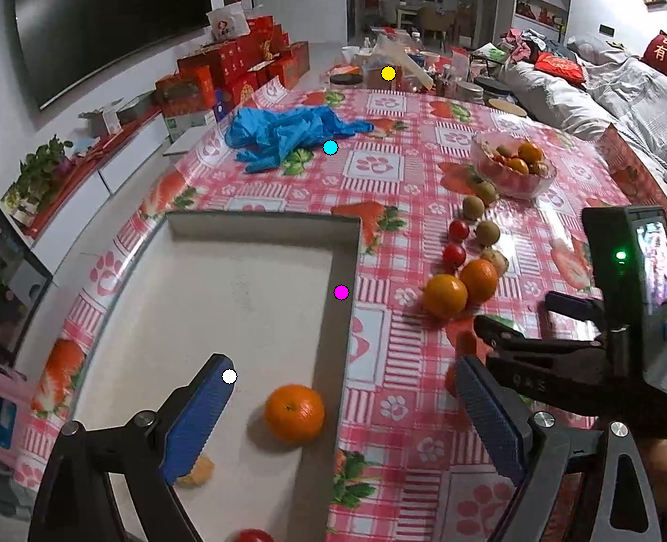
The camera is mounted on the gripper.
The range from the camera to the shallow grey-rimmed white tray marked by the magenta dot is 0.247 metres.
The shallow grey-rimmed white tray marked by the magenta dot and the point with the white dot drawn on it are 0.149 metres apart.
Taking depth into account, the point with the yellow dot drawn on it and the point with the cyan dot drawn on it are 0.465 metres apart.
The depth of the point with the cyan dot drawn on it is 0.404 metres.
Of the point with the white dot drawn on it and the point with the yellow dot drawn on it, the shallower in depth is the point with the white dot drawn on it.
